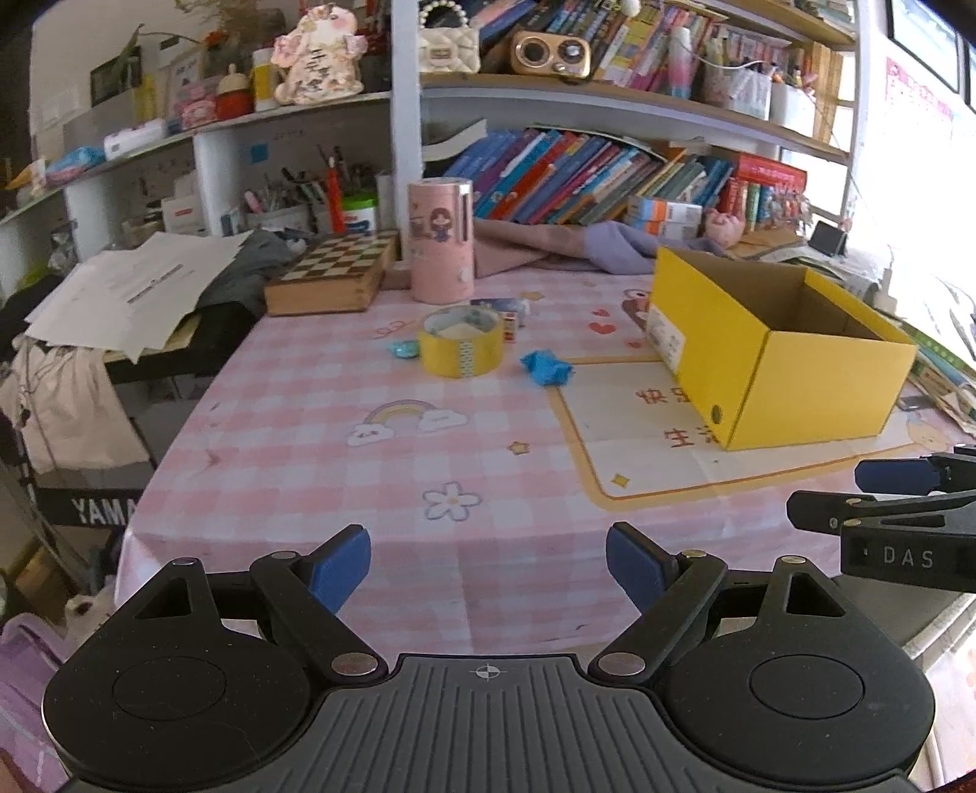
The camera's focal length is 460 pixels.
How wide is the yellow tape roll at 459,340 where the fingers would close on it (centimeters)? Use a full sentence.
A grasp on the yellow tape roll at 459,340 requires a jaw opening of about 8.3 centimeters.
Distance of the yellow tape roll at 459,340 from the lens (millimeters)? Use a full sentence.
The yellow tape roll at 459,340 appears at a camera distance of 419 millimeters.
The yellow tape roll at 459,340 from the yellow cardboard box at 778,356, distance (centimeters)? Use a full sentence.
The distance of the yellow tape roll at 459,340 from the yellow cardboard box at 778,356 is about 27.9 centimeters.
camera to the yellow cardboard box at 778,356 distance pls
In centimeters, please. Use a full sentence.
Seen from the camera, the yellow cardboard box at 778,356 lies at a depth of 30.0 centimeters.
